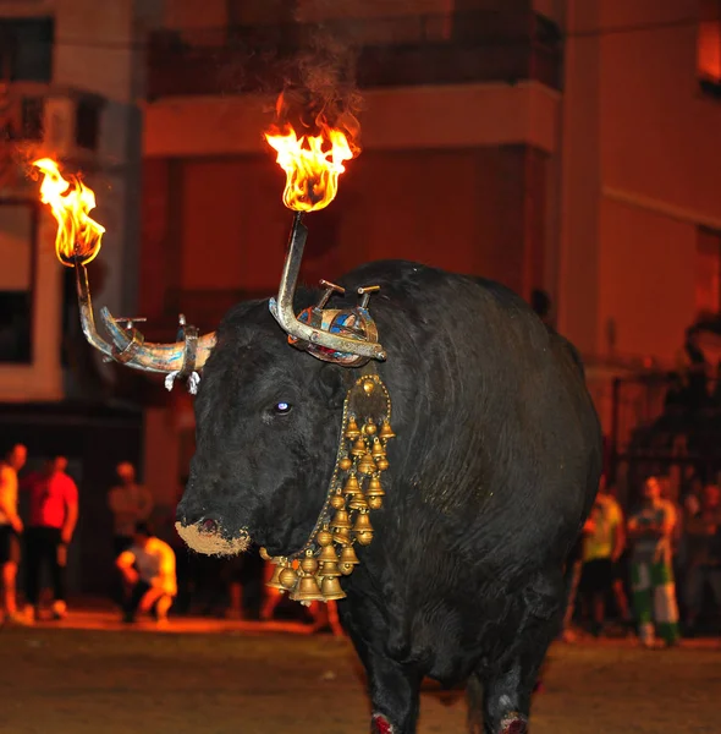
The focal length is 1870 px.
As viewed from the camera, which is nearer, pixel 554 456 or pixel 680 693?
pixel 554 456

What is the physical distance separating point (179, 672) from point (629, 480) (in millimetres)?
8029

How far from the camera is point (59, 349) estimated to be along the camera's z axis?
26406 millimetres

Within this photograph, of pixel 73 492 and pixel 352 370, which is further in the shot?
pixel 73 492

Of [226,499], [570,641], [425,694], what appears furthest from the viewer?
[570,641]

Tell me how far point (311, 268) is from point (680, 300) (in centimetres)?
580

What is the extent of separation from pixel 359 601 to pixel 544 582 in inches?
33.1

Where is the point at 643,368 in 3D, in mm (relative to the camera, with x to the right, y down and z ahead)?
(3528, 23, 23328)

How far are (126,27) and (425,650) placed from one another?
20.5 meters

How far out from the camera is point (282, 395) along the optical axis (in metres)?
7.09

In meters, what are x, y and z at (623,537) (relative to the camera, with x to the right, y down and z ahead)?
(2.66, 1.72, 18.92)

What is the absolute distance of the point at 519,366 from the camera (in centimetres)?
795

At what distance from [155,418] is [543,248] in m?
5.90

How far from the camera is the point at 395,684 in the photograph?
301 inches

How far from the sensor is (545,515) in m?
7.84

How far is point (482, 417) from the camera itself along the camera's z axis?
7668mm

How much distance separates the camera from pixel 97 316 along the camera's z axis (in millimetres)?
25250

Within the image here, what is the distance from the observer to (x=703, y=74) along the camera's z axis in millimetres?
28250

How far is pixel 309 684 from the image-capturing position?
44.2ft

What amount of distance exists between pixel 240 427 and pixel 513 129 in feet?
58.5

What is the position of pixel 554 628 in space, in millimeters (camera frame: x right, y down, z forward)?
(838, 1129, 8094)

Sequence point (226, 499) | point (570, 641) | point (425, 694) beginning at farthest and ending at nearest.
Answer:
point (570, 641) > point (425, 694) > point (226, 499)

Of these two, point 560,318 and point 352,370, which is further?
point 560,318
